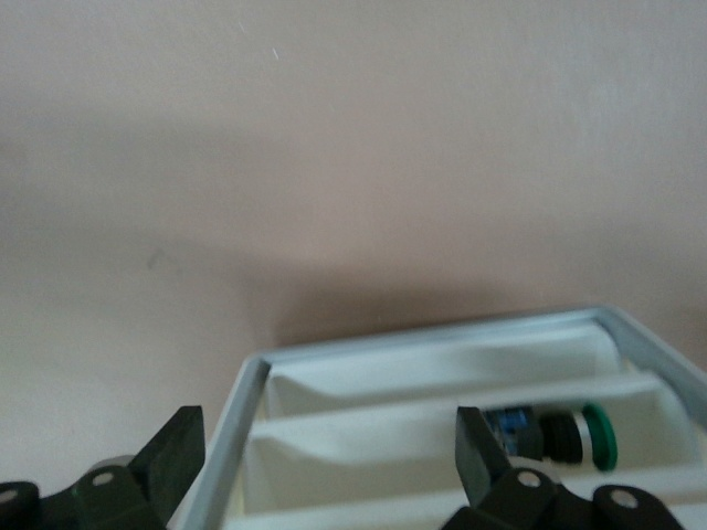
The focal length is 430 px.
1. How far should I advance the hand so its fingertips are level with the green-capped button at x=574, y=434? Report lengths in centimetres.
Approx. 6.8cm.
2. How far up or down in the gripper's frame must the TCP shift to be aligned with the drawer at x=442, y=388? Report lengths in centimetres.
Move the gripper 4.2cm down.
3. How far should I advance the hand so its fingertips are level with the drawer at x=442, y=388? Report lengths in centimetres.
Approx. 15.7cm.
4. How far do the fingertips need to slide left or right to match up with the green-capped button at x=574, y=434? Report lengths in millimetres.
About 131mm to the right, I think.
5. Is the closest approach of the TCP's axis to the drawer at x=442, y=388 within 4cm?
no
